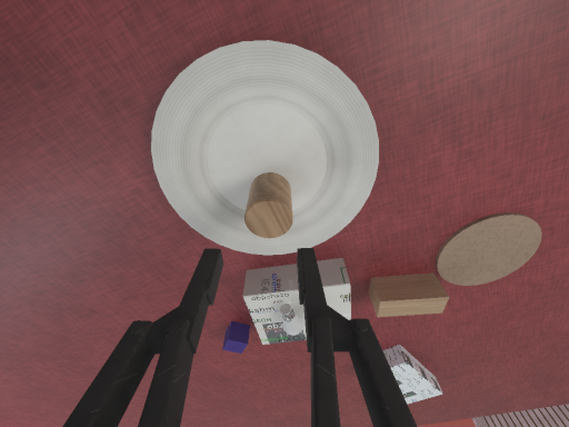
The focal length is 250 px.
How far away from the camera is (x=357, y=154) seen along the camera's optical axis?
0.184 meters

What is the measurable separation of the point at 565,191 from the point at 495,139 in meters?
0.096

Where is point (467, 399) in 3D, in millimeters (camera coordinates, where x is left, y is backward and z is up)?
(-344, -474, -350)

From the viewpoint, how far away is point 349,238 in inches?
9.69

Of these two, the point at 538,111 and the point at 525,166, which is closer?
the point at 538,111

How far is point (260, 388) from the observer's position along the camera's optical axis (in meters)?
0.434

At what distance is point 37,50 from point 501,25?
28.5 cm

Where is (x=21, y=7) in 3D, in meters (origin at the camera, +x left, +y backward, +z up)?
(0.151, -0.145, 0.118)

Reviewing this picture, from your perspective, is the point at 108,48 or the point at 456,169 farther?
the point at 456,169

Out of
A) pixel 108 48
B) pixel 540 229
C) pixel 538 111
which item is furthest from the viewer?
pixel 540 229

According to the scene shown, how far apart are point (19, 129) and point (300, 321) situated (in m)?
0.272

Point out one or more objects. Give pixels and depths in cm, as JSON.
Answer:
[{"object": "box", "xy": [285, 290], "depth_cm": 23.7}, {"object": "block", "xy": [407, 295], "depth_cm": 25.5}, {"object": "coaster", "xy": [488, 248], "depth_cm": 25.1}, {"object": "cylinder", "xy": [269, 206], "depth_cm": 16.8}, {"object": "plate", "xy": [263, 131], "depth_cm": 18.3}, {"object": "bulb", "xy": [291, 320], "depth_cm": 23.6}]

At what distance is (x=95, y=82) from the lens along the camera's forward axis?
167mm

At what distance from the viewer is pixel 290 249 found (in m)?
0.231

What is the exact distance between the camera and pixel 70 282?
27.6 cm

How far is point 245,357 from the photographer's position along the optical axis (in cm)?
37.3

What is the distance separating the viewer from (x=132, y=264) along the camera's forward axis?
0.262 metres

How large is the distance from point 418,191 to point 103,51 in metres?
0.250
